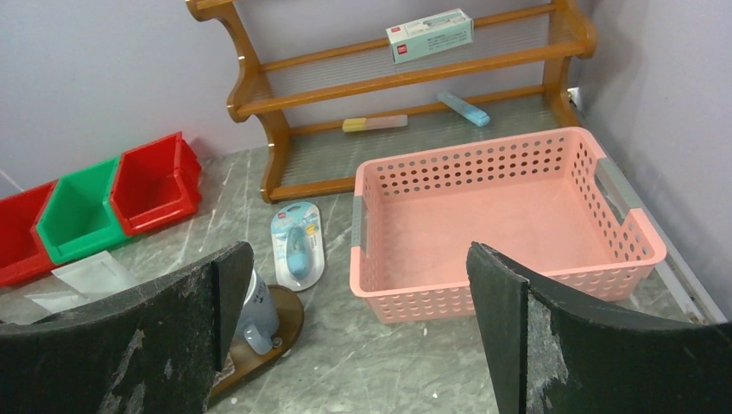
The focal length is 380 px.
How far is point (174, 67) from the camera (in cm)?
64.0
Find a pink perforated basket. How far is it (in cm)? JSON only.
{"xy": [504, 193], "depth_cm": 51.9}
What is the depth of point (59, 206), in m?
0.65
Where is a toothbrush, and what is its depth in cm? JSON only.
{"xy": [461, 107], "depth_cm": 63.1}
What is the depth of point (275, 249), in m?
0.55
